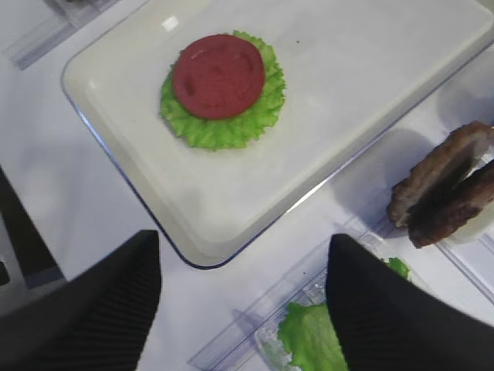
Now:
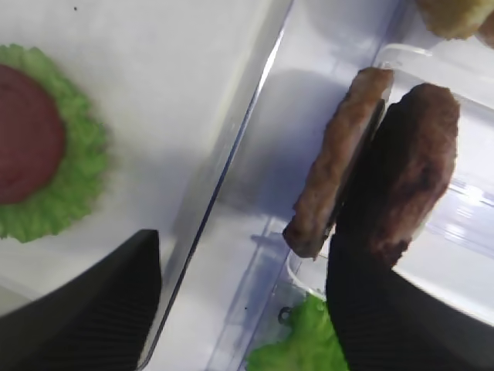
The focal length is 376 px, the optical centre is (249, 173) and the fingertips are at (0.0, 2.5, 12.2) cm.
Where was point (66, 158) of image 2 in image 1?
[250, 111]
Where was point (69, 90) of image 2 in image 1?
[277, 75]
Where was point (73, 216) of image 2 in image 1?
[233, 146]
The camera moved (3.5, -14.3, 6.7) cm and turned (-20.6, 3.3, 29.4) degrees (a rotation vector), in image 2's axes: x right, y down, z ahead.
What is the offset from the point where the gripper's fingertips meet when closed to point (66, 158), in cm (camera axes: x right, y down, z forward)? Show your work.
Match in image 1: (250, 111)
Lens distortion: small
Corrected for the turn = (250, 111) rotated by (20.6, -3.3, -29.4) degrees = (156, -23)
Shift in y = -23 - 158 = -181 px
Pixels from centre = -23 - 173 = -196 px
Depth = (focal length * move down - pixels from centre * move ahead) / shift = (376 * (-14.3) - (-196) * 6.7) / (-181) = (-5376.8 - (-1313.2)) / (-181) = -4063.6 / (-181) = 22.5 cm
Right of the camera: about -10.8 cm
Down from the camera: about -0.9 cm
Offset = (right, down, depth) - fingertips = (-10.8, -0.9, 22.5) - (0.0, 2.5, 12.2) = (-10.8, -3.4, 10.3) cm
Is that point where the fingertips would close? no
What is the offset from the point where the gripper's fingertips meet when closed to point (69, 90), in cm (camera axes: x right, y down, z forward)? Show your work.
Match in image 1: (277, 75)
Lens distortion: small
Corrected for the turn = (277, 75) rotated by (20.6, -3.3, -29.4) degrees = (159, -81)
Shift in y = -81 - 90 = -171 px
Pixels from centre = -81 - 173 = -254 px
Depth = (focal length * move down - pixels from centre * move ahead) / shift = (376 * (-14.3) - (-254) * 6.7) / (-171) = (-5376.8 - (-1701.8)) / (-171) = -3675 / (-171) = 21.5 cm
Right of the camera: about -10.1 cm
Down from the camera: about -4.7 cm
Offset = (right, down, depth) - fingertips = (-10.1, -4.7, 21.5) - (0.0, 2.5, 12.2) = (-10.1, -7.2, 9.3) cm
Is that point where the fingertips would close? no
